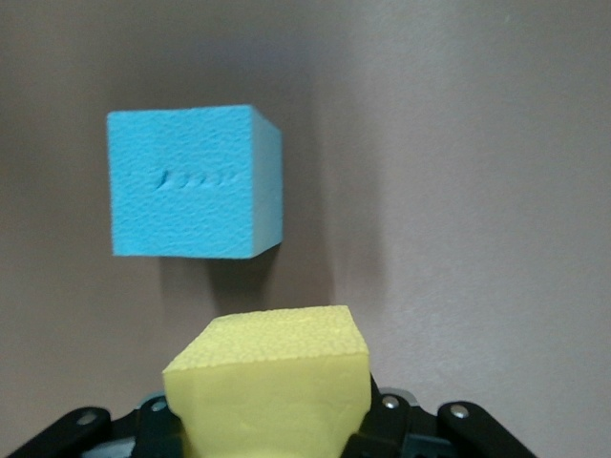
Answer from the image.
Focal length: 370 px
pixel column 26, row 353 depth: 0.23 metres
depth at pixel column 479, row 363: 0.20 metres
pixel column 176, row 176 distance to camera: 0.14 metres
